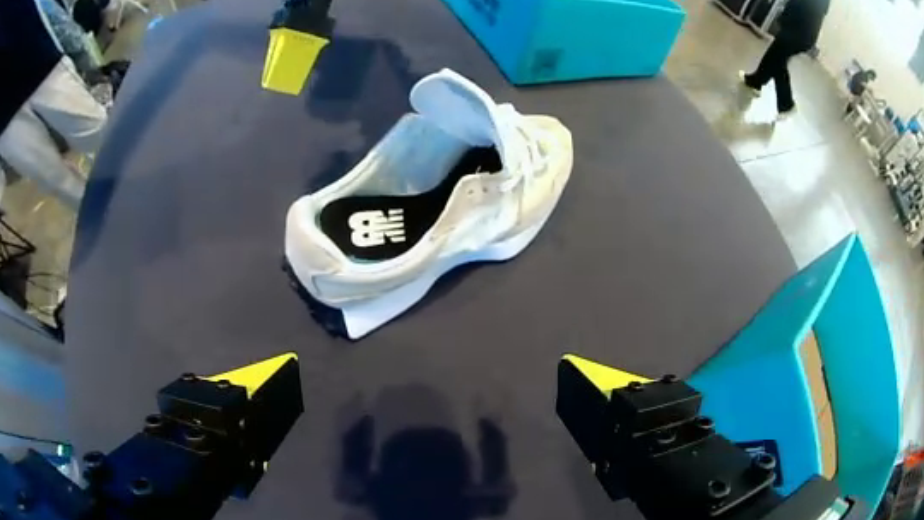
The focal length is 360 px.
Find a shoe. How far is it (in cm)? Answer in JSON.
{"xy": [462, 182], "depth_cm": 22.3}
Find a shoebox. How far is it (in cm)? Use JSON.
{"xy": [615, 28], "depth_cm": 38.4}
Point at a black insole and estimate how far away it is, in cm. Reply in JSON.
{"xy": [375, 228], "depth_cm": 25.2}
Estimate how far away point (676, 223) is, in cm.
35.2
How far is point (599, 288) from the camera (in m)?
0.313
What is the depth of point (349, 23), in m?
0.514
